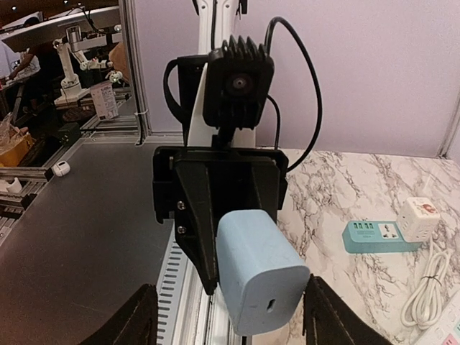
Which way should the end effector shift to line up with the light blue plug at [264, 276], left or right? Right, judging by the image.
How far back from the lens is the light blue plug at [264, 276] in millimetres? Roughly 79 millimetres from the viewpoint.
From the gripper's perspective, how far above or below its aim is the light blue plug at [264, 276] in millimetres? Target offset 21 millimetres up.
